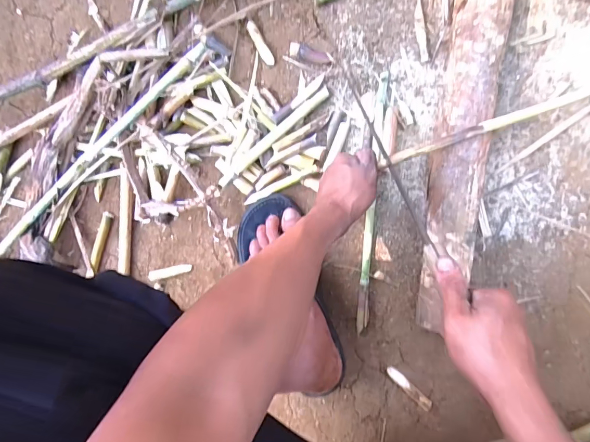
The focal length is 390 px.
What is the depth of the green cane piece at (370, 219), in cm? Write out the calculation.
Endpoints: (379, 75), (358, 333)
Physical size ≈ 36.0 cm
Size in pixels = √((379 − 358)² + (333 − 75)²) = 259 px
Depth = focal length × physical size / size in pixels = 390 × 36.0 / 259 = 54.2 cm
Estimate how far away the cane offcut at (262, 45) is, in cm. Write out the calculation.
Endpoints: (247, 21), (272, 66)
Physical size ≈ 7.4 cm
Size in pixels = √((272 − 247)² + (66 − 21)²) = 51 px
Depth = focal length × physical size / size in pixels = 390 × 7.4 / 51 = 56.6 cm
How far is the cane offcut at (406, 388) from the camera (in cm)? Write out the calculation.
Endpoints: (386, 367), (430, 408)
Physical size ≈ 8.3 cm
Size in pixels = √((430 − 386)² + (408 − 367)²) = 60 px
Depth = focal length × physical size / size in pixels = 390 × 8.3 / 60 = 54.0 cm
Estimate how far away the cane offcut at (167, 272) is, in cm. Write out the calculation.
Endpoints: (147, 277), (192, 266)
Physical size ≈ 7.2 cm
Size in pixels = √((192 − 147)² + (277 − 266)²) = 46 px
Depth = focal length × physical size / size in pixels = 390 × 7.2 / 46 = 61.0 cm
